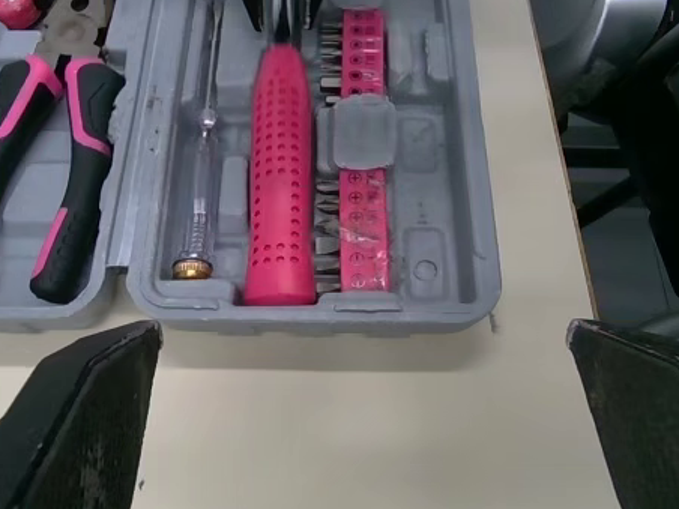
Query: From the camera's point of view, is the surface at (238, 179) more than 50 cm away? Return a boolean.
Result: False
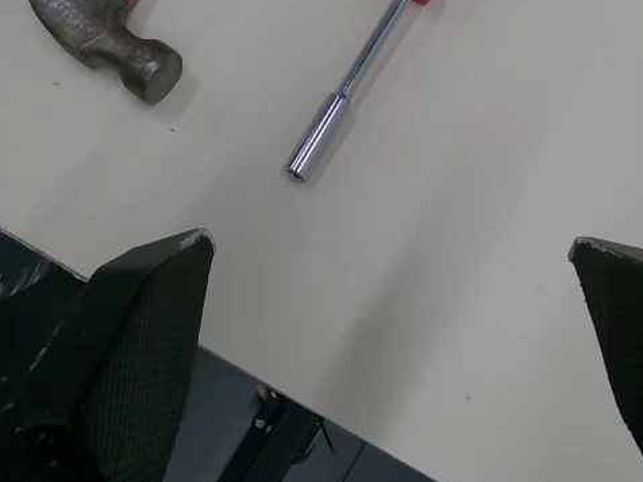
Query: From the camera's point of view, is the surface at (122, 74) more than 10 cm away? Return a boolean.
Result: True
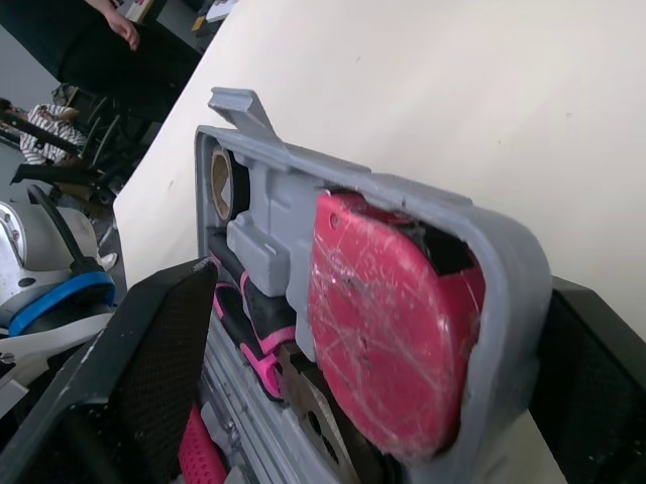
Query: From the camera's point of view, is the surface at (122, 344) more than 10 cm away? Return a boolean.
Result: False
